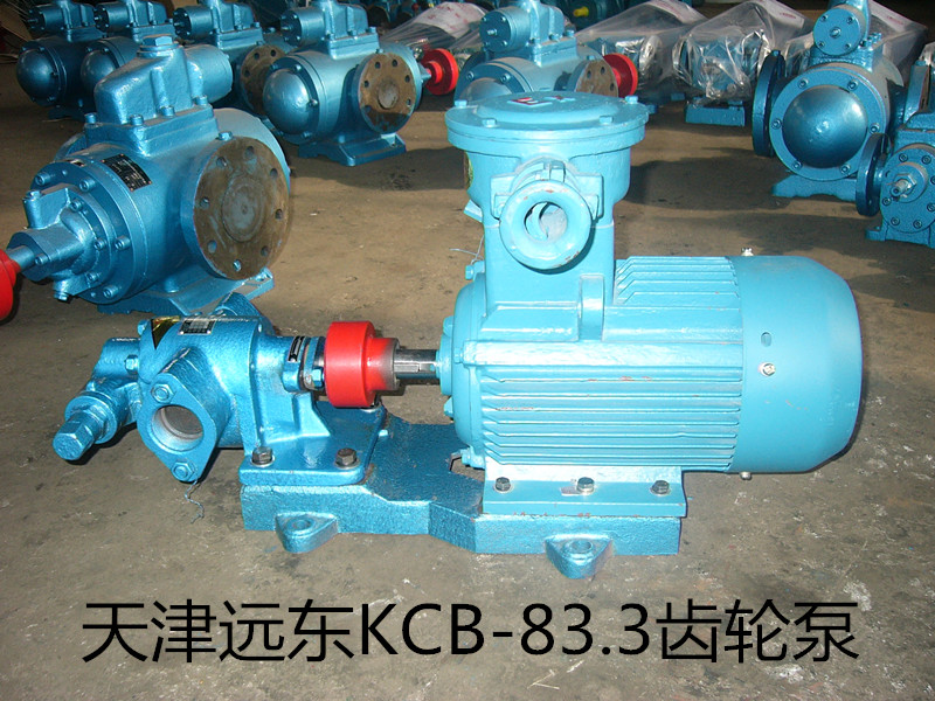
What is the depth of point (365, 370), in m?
0.872
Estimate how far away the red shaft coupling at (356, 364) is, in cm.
89.5
